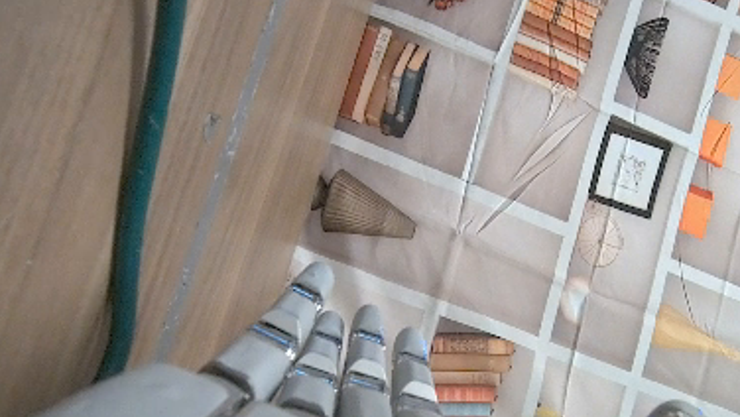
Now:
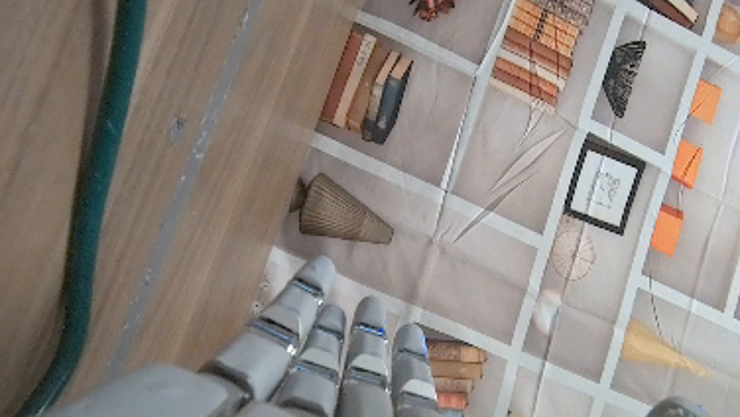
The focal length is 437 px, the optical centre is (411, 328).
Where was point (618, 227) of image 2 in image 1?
[646, 210]
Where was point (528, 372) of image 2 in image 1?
[557, 363]
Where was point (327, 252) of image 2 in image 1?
[349, 250]
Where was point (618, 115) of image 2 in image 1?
[642, 95]
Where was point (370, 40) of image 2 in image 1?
[386, 33]
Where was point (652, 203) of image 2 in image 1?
[680, 185]
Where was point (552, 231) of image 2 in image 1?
[577, 217]
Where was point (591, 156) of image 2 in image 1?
[615, 139]
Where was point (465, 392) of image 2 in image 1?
[493, 384]
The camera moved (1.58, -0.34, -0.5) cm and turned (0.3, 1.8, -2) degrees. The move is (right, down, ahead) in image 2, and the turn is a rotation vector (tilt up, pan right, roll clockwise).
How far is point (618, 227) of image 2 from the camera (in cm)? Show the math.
Match in image 1: (646, 210)
Lens distortion: small, but non-square pixels can throw off triangulation
Depth by eye ≈ 62.3 cm
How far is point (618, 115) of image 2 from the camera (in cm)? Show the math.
Match in image 1: (642, 95)
Lens distortion: small, but non-square pixels can throw off triangulation
Depth by eye ≈ 62.9 cm
